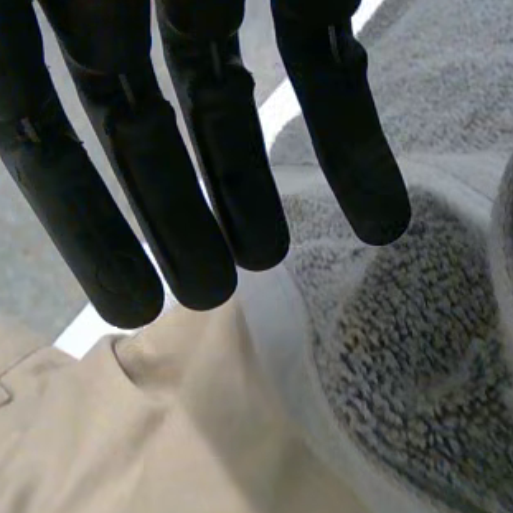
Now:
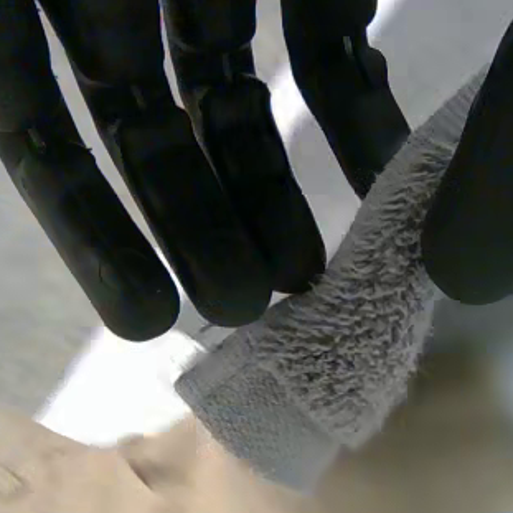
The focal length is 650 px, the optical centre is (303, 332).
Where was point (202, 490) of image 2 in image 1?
[195, 382]
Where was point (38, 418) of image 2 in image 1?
[49, 347]
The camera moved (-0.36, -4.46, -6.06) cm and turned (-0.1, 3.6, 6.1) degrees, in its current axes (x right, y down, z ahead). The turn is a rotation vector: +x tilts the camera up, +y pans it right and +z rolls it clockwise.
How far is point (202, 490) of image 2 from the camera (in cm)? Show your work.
Same point in image 1: (195, 382)
Lens distortion: small
Corrected for the turn = (195, 382) rotated by (0.1, -3.6, -6.1) degrees = (159, 395)
Parallax in y = 395 - 490 = -95 px
Pixels from centre = 395 - 332 = 63 px
Depth = (focal length · move down - pixels from centre · move ahead) / parallax = (650 · (-4.46) - 63 · (-6.06)) / (-95) = (-2899 - (-381.78)) / (-95) = -2517.22 / (-95) = 26.5 cm
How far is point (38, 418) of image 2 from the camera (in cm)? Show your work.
Same point in image 1: (49, 347)
Lens distortion: small
Corrected for the turn = (49, 347) rotated by (0.1, -3.6, -6.1) degrees = (4, 376)
Parallax in y = 376 - 418 = -42 px
Pixels from centre = 376 - 332 = 44 px
Depth = (focal length · move down - pixels from centre · move ahead) / parallax = (650 · (-4.46) - 44 · (-6.06)) / (-42) = (-2899 - (-266.64)) / (-42) = -2632.36 / (-42) = 62.7 cm
